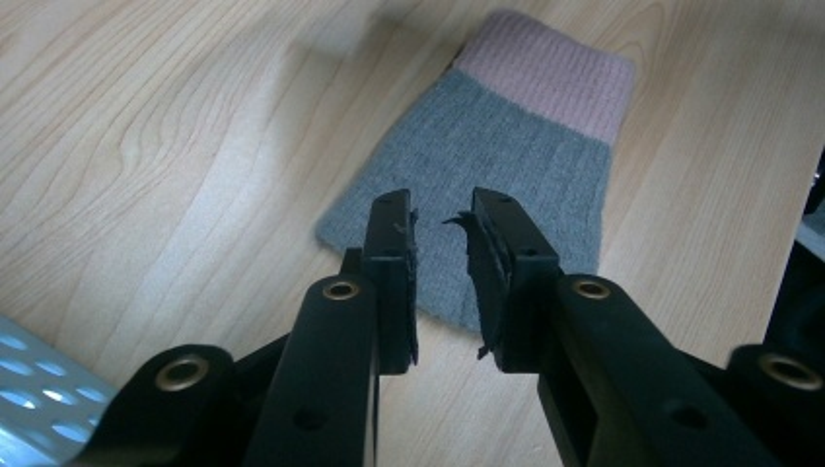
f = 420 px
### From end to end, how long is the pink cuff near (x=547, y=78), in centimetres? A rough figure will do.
Maybe 9 cm.

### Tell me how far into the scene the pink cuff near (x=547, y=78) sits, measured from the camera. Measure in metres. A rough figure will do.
Maybe 0.22 m.

